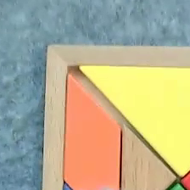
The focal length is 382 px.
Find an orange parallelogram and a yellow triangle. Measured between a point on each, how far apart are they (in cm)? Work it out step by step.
Orange parallelogram: pixel (91, 143), depth ~ 17.7 cm
Yellow triangle: pixel (186, 101), depth ~ 17.3 cm
Offset in the image plane ~ 4.7 cm
Depth offset = 17.7 - 17.3 = 0.4 cm
Straight-line distance = sqrt(offset in the image plane**2 + depth offset**2) = sqrt(4.7**2 + 0.4**2) = 4.7 cm
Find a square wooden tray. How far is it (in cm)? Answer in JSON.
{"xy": [177, 52], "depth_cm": 17.4}
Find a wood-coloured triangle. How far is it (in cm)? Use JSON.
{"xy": [142, 172], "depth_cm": 17.6}
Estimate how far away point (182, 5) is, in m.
0.18
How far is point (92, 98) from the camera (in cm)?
17.8
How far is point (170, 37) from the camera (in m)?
0.18
